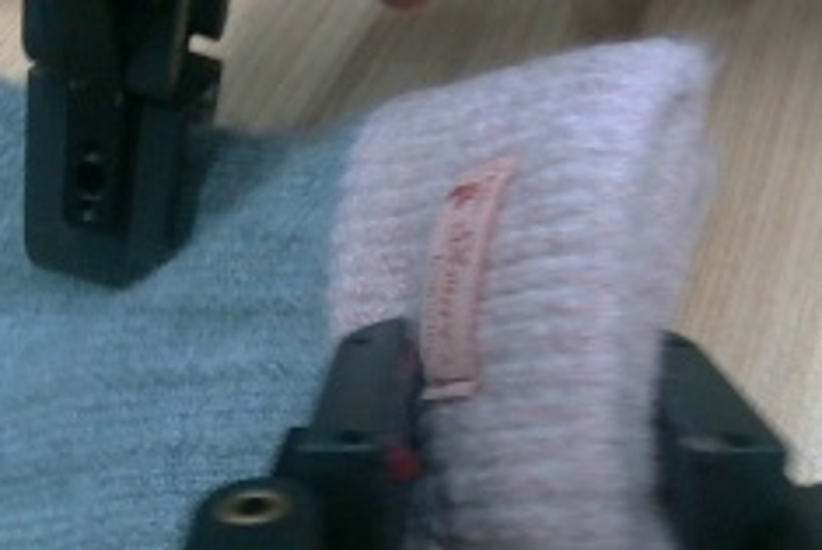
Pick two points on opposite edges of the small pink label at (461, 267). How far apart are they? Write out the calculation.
Physical span ≈ 3.1 cm
Edges: (439, 402), (477, 170)
Span in the image = √((477 - 439)² + (402 - 170)²) = 235 px
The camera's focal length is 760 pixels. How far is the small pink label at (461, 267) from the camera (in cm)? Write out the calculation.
Depth = focal length × physical span / span in the image = 760 × 3.1 / 235 = 10.0 cm
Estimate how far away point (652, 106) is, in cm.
9.7
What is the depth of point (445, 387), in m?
0.092
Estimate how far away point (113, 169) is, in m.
0.106
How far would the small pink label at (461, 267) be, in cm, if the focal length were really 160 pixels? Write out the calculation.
Depth = focal length × physical span / span in the image = 160 × 3.1 / 235 = 2.1 cm
